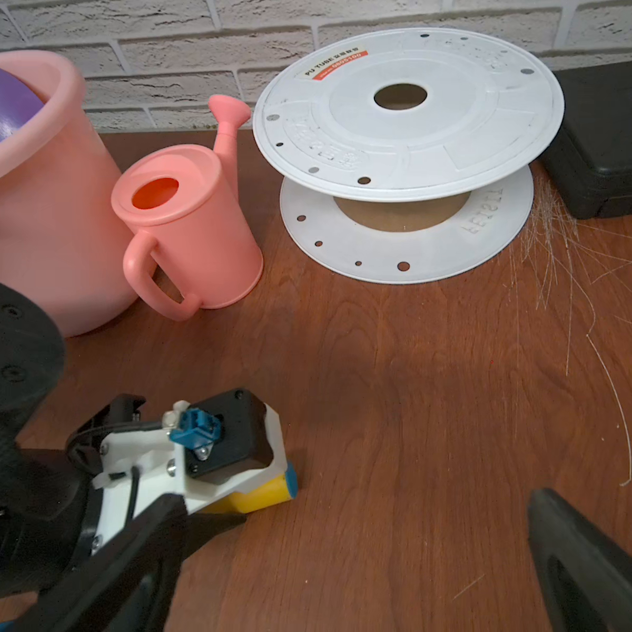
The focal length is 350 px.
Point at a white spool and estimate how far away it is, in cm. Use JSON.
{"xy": [408, 115], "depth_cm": 34.6}
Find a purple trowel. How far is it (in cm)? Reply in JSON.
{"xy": [12, 101], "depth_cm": 30.8}
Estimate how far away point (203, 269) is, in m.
0.324
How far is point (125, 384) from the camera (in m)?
0.339
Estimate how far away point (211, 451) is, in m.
0.177
